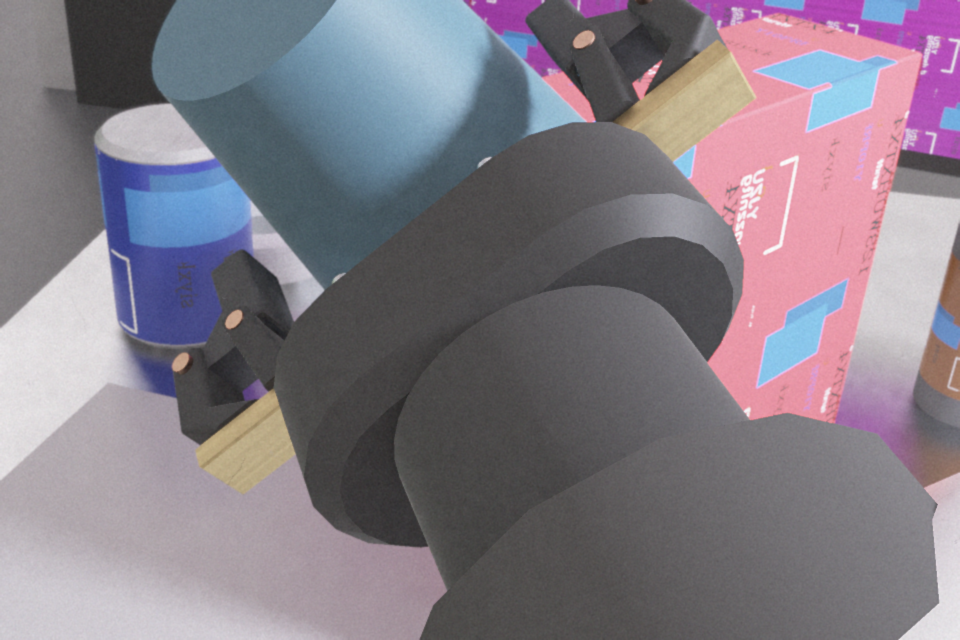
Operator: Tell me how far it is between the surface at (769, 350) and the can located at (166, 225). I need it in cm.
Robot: 30.8cm
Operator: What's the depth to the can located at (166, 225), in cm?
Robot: 58.1cm
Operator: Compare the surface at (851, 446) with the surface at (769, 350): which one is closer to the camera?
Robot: the surface at (851, 446)
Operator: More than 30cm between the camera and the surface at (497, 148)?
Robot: no
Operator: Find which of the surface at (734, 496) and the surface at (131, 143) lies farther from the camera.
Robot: the surface at (131, 143)
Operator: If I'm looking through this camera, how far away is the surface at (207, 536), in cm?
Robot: 49.5cm
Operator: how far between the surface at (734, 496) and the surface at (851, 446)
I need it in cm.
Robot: 2.3cm
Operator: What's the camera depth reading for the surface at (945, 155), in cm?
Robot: 68.3cm
